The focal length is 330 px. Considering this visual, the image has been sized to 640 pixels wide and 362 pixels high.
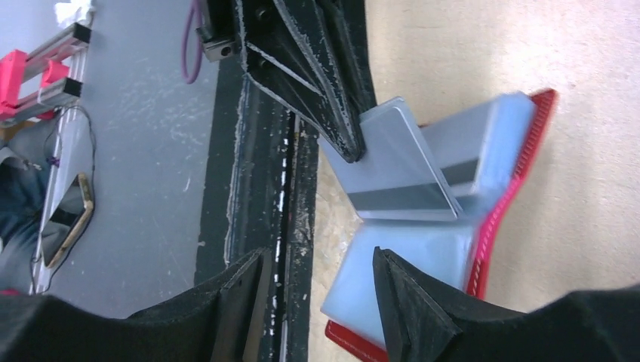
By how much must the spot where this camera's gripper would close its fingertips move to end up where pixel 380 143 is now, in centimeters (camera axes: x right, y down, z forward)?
(2.8, -5.5, 0.5)

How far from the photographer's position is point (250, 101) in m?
0.35

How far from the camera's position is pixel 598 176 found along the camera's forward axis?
183 millimetres

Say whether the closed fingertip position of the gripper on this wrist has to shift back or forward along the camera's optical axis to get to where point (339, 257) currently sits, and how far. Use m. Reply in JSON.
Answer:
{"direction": "forward", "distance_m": 0.121}

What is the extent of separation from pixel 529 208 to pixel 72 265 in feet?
2.05

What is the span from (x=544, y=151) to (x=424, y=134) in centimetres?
7.8

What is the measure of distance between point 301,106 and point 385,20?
15.4cm

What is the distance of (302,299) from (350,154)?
0.553ft

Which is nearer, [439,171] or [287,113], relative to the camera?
[439,171]

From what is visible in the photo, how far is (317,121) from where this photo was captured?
17.2cm

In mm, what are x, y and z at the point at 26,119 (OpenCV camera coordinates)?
(-722, -157, 782)

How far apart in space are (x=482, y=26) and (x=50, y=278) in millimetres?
723

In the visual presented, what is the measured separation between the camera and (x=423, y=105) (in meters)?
0.25

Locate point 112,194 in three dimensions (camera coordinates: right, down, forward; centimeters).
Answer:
(-31.4, 1.4, 47.9)

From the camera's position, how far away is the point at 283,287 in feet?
0.97

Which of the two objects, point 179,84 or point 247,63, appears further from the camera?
point 179,84

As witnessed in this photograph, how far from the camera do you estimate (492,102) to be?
0.517 ft

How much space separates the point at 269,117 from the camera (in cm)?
33.1

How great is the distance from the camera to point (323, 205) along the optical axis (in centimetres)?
28.3

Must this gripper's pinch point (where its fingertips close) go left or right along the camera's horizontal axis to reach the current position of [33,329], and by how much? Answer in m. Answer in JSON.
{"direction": "left", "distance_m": 0.029}

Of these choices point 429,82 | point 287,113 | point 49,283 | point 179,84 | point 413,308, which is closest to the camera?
point 413,308

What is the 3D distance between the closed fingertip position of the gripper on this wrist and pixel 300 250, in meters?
0.15

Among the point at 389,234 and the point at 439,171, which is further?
the point at 389,234

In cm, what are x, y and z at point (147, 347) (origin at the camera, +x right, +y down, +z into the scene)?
(-2.8, 2.5, 5.1)

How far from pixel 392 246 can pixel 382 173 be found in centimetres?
4.0

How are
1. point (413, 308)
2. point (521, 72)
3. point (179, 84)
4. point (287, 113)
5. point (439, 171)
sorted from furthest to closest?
point (179, 84), point (287, 113), point (521, 72), point (439, 171), point (413, 308)

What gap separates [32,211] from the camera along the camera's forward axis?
2.554ft
